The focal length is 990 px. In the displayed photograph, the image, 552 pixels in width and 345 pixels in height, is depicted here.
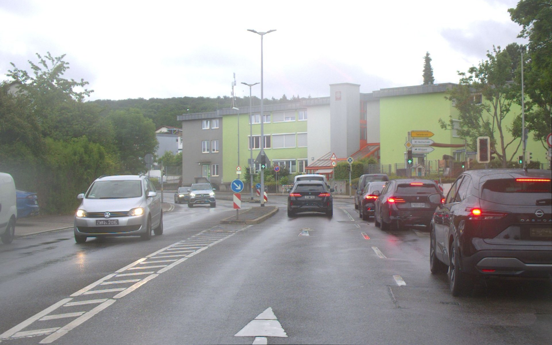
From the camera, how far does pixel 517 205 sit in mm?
11392

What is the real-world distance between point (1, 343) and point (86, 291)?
356 centimetres

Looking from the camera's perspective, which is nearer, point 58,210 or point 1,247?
point 1,247

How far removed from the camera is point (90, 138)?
48120mm

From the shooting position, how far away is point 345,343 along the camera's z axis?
8.56 meters

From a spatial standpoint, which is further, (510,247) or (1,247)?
(1,247)

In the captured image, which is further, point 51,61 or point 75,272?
point 51,61

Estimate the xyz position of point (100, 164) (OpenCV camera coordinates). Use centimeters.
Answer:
(-823, -23, 4665)

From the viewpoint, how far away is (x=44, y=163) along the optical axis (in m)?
37.0

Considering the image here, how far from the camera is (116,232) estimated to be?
2297 cm

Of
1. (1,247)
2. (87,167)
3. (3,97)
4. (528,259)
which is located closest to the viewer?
(528,259)

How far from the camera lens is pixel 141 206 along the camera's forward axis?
23.1 meters

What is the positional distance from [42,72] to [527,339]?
67.8m

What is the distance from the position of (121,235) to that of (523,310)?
13306 millimetres

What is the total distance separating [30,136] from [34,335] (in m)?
28.9

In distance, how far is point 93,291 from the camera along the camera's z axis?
12.2 meters

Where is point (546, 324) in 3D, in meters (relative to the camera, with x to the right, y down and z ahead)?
(3.04, 1.73, 11.00)

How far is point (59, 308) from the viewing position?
420 inches

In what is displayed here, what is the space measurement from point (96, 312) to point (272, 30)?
47620 mm

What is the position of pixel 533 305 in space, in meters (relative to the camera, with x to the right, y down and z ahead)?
(2.98, 1.56, 11.33)

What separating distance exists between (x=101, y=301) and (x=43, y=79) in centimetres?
6470

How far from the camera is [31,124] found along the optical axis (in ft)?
119

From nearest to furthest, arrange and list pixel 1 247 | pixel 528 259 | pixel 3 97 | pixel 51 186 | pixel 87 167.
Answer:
pixel 528 259 < pixel 1 247 < pixel 3 97 < pixel 51 186 < pixel 87 167
